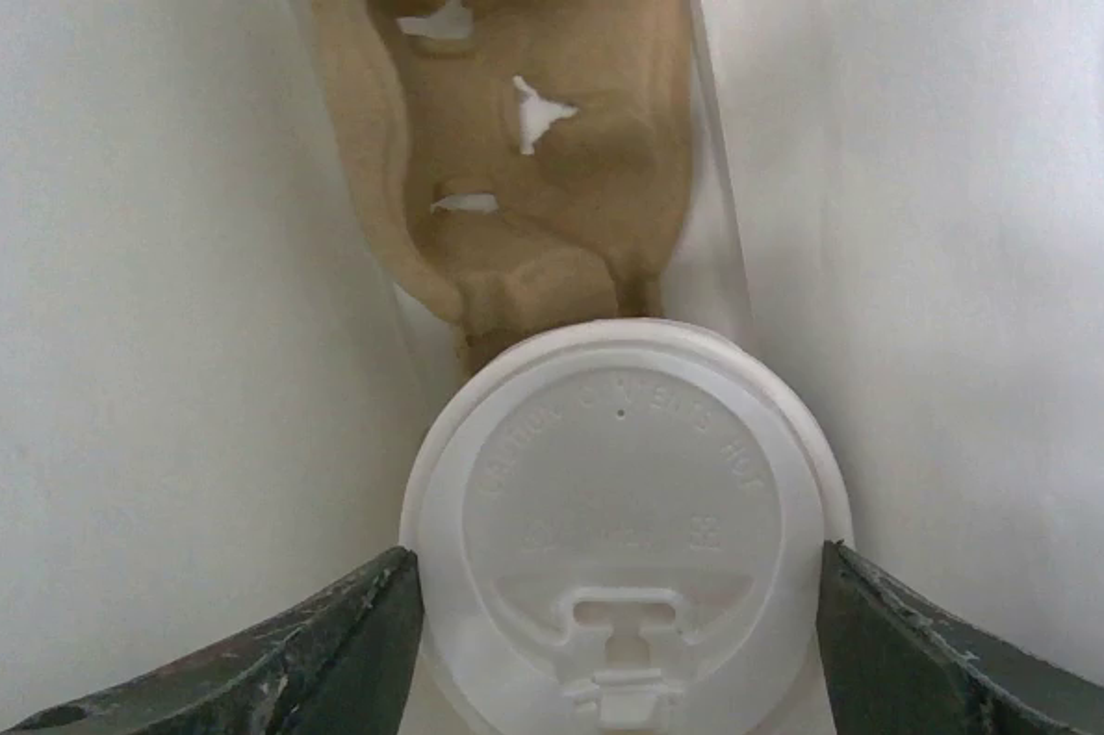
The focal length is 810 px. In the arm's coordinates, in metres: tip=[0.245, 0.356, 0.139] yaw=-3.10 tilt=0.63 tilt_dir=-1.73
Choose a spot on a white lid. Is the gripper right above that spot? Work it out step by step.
White lid: pixel (624, 500)
Where the gripper would land: (617, 561)
Error right in the picture ~ 0.001 m
Error up in the picture ~ 0.014 m
Picture right, in the arm's axes = (cos(yaw), sin(yaw)) = (cos(-3.10), sin(-3.10)) = (-0.999, -0.042)
Picture up, in the arm's axes = (-sin(yaw), cos(yaw)) = (0.042, -0.999)
Move = error right * picture right + error up * picture up = 0.001 * (-0.999, -0.042) + 0.014 * (0.042, -0.999) = (0.000, -0.014) m
Goal = tip + move = (0.245, 0.356) + (0.000, -0.014) = (0.245, 0.342) m
Distance to move = sqrt(0.000**2 + (-0.014)**2) = 0.014 m
Lined up (within 0.02 m)? 0.014 < 0.02, so yes
